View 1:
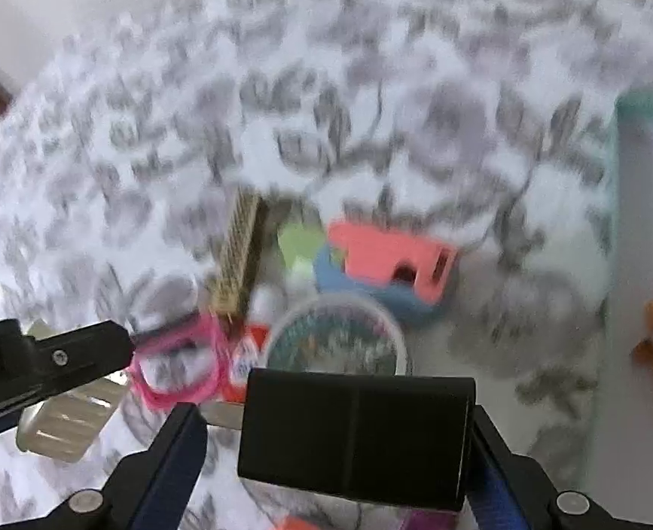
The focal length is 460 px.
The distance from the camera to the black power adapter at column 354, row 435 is 9.2 cm.
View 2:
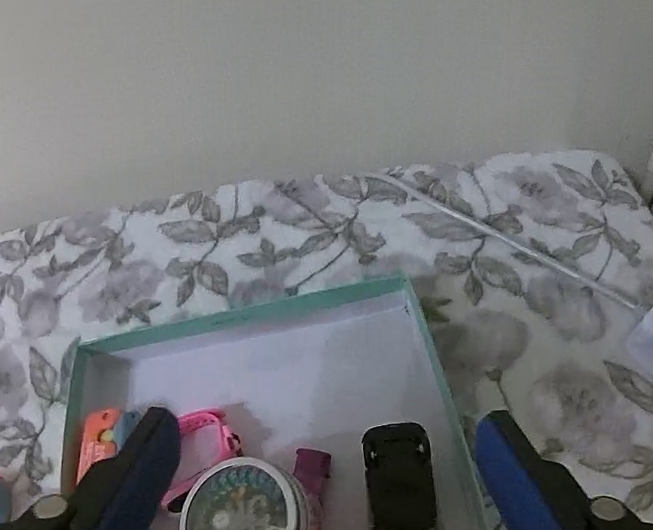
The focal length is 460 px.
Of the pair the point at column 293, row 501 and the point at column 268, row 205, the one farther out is the point at column 268, row 205.
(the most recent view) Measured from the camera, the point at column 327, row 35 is 34.0 cm away.
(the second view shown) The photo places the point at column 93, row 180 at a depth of 42.3 cm.
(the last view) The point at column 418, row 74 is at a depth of 36.4 cm.
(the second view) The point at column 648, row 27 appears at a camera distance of 31.0 cm.
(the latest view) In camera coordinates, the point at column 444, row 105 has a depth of 38.4 cm.
